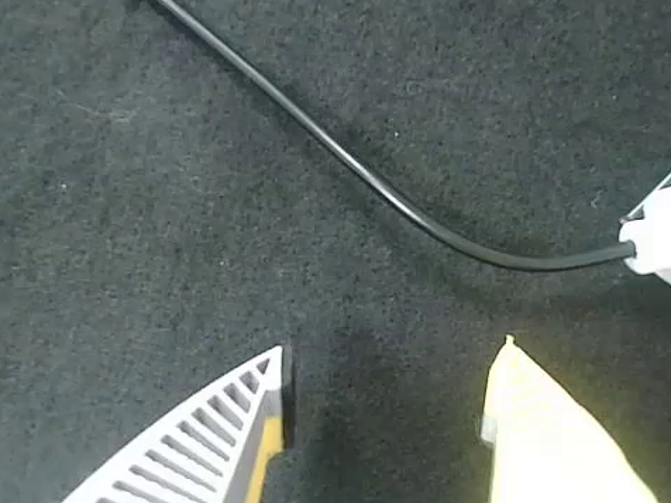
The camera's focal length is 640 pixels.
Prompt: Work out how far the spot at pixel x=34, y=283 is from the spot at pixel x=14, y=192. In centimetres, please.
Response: about 2.2 centimetres

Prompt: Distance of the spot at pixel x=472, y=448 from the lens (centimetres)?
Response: about 13.5 centimetres

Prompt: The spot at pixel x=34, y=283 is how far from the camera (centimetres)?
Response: about 14.6 centimetres

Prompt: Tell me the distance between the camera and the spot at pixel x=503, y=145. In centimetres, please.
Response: about 14.4 centimetres

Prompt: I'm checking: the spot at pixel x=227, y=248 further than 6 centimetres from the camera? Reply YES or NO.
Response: YES

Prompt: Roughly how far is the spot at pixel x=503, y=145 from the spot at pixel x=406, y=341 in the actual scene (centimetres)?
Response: about 4.9 centimetres

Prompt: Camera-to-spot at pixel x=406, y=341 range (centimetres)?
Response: about 13.9 centimetres

